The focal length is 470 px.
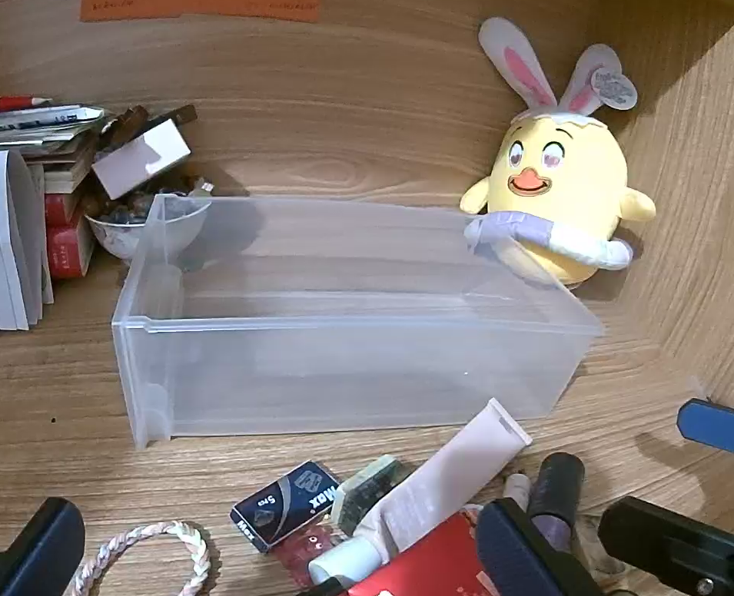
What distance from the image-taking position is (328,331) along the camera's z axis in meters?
0.20

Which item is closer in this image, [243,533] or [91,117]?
[243,533]

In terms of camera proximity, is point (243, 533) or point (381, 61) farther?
point (381, 61)

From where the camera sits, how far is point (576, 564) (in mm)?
77

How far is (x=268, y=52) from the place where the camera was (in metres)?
0.39

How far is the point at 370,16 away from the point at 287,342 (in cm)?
35.2

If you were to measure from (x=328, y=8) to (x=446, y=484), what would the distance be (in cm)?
40.1

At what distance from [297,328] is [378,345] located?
0.133 ft

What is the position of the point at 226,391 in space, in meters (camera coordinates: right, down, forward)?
(-0.065, 0.043, 0.209)

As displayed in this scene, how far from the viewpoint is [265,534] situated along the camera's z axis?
17.7 cm

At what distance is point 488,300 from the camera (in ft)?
1.23

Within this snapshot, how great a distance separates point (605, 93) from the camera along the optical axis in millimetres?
419

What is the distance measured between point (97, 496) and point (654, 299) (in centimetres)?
50.3

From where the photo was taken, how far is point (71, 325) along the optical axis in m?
0.28

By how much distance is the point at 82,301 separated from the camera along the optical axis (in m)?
0.31

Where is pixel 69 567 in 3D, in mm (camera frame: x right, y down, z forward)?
(-64, 58, 75)

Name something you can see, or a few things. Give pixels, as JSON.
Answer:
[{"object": "empty clear plastic bin", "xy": [343, 333]}]
